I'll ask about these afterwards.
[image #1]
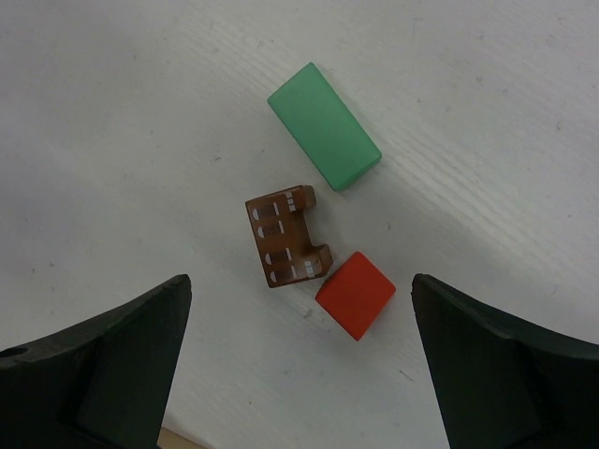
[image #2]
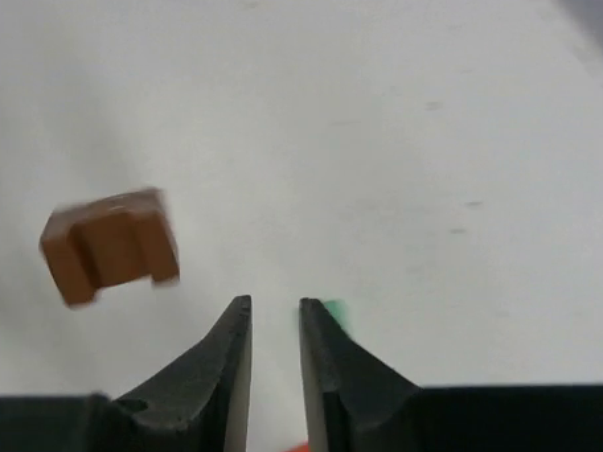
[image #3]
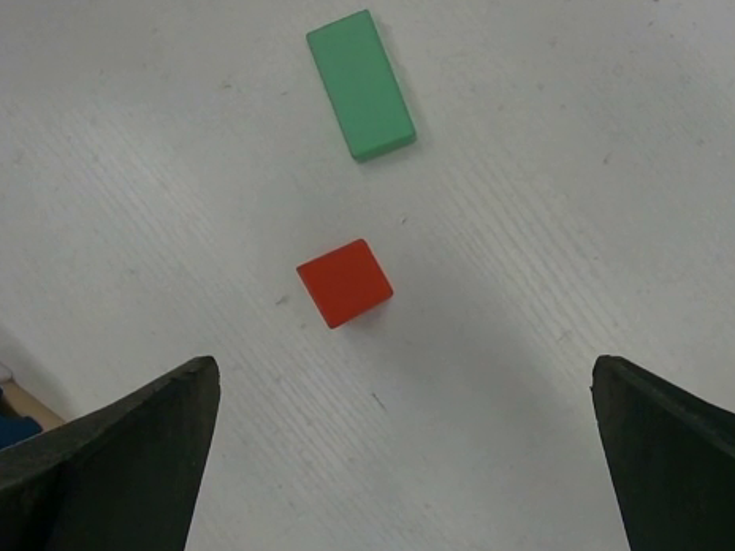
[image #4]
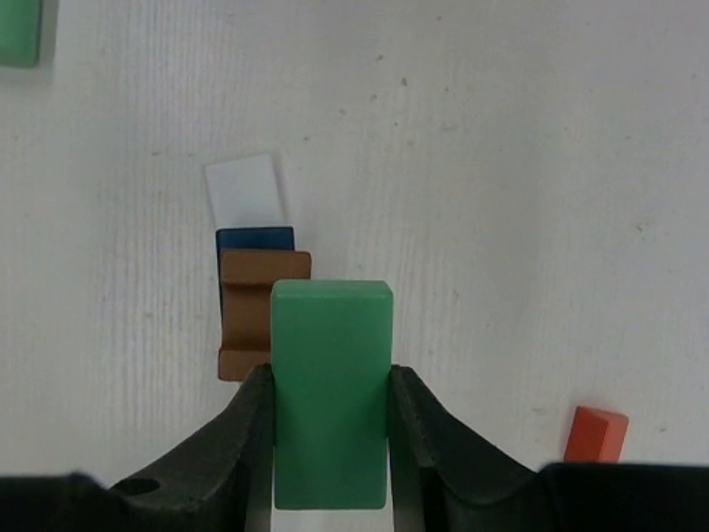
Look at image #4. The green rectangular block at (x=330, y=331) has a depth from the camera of 13.2 cm.
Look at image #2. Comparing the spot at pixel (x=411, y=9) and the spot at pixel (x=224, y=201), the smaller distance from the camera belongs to the spot at pixel (x=224, y=201).
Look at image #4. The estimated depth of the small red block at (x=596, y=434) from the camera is 26.1 cm.
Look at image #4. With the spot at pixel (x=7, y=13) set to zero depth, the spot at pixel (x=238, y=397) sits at -10.7 cm.
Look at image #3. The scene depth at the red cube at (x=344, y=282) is 26.5 cm.
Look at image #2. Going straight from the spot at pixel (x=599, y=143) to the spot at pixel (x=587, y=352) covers 17.8 cm.
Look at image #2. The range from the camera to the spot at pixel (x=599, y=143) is 44.9 cm.
